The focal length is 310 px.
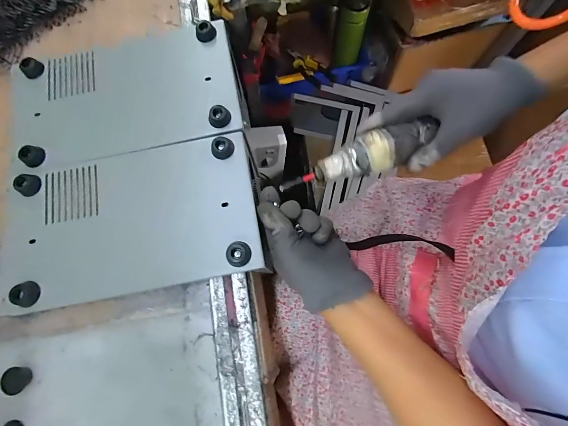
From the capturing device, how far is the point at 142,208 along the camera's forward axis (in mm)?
340

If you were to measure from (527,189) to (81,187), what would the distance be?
1.323ft

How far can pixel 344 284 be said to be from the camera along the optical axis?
0.293 m

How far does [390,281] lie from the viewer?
373mm

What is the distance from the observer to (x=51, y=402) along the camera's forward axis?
306mm

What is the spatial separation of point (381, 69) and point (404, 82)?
7.0 cm

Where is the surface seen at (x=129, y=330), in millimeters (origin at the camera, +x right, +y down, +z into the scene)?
(-159, 121, 320)

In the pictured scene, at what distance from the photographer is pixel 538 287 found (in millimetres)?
165

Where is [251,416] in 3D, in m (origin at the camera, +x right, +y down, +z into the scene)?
(-0.031, 0.194, 0.297)

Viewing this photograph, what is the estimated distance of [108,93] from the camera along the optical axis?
1.240 feet

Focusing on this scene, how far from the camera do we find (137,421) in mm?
295

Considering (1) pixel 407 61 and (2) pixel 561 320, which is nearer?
(2) pixel 561 320

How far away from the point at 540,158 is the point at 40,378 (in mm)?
465

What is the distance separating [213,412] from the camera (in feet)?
0.981

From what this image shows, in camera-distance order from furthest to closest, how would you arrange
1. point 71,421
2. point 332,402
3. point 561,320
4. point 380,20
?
point 380,20 > point 332,402 > point 71,421 > point 561,320

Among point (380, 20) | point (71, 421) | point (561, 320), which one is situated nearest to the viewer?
point (561, 320)

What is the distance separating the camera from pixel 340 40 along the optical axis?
72.6 cm

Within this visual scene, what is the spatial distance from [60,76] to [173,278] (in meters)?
0.290

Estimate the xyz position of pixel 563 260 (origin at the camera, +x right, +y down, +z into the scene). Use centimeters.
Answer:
(14.3, 2.4, 16.1)

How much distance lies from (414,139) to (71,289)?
0.374 metres

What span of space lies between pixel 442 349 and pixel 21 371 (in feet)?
1.377

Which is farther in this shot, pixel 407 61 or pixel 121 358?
pixel 407 61

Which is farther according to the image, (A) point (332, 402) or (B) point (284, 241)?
(A) point (332, 402)
